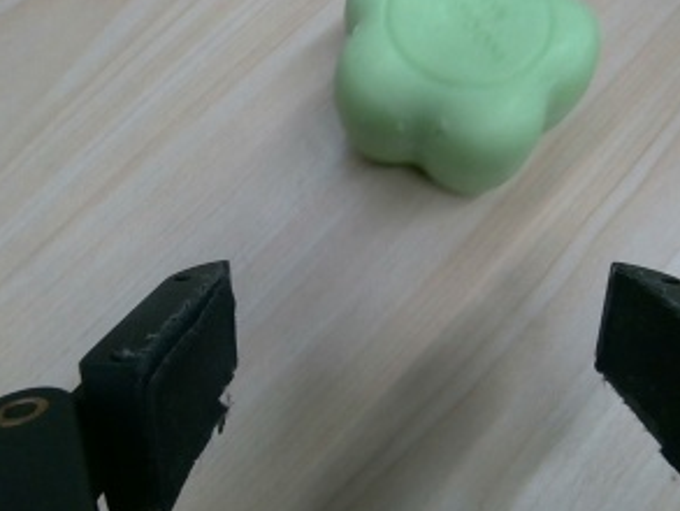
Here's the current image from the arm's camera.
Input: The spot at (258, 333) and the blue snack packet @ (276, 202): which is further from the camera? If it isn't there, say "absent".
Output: absent
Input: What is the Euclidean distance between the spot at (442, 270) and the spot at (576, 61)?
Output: 6.0 centimeters
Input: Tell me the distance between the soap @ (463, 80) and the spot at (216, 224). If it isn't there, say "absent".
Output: 7.6 centimeters
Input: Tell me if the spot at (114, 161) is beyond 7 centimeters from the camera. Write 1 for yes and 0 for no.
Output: 1
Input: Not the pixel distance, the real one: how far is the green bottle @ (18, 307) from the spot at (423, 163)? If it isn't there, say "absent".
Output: absent
